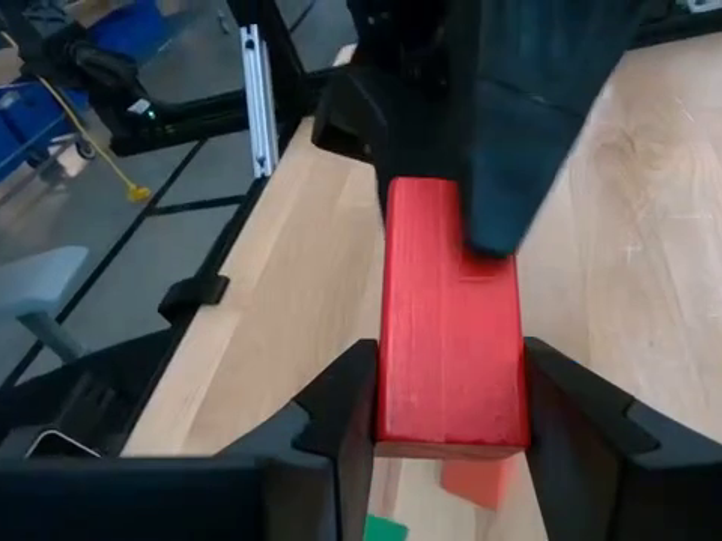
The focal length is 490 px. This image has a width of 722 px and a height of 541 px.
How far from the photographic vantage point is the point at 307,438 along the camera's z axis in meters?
0.06

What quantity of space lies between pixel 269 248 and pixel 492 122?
319 millimetres

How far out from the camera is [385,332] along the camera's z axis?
95 mm

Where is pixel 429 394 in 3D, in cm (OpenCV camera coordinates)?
(1.3, 2.3, 8.9)

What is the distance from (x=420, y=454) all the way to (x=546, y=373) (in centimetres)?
3.0

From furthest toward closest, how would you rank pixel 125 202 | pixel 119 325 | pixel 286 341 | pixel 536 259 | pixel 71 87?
pixel 125 202, pixel 119 325, pixel 71 87, pixel 286 341, pixel 536 259

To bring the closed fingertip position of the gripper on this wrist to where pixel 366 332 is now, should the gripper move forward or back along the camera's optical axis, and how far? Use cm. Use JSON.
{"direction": "forward", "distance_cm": 19.7}

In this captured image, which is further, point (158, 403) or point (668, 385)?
point (158, 403)

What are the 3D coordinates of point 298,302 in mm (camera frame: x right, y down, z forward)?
(-42, 22, 346)

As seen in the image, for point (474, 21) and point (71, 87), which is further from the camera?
point (71, 87)

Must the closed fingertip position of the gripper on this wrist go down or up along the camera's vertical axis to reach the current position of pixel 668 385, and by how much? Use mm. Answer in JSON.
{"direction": "down", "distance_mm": 35}

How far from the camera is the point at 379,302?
31.8 centimetres

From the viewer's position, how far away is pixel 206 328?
1.183ft

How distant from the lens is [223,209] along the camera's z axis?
212.7 centimetres

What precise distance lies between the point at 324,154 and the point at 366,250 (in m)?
0.16

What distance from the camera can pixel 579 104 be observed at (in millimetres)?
101

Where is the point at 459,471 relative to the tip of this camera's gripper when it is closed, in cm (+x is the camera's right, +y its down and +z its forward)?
(2.6, 7.4, 11.5)

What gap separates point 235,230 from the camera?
17.30 inches

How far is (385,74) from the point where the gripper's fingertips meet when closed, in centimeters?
10.2

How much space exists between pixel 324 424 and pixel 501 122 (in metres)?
0.07

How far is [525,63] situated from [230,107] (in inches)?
22.21

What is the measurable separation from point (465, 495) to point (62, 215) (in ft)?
9.66

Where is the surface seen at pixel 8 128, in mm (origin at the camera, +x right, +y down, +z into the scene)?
(-1913, -775, 2819)

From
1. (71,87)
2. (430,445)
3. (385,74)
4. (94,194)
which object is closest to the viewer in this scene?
(430,445)

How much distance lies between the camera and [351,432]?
7.0 centimetres

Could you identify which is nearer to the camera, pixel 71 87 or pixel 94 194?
pixel 71 87

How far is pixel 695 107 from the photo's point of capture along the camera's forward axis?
0.34m
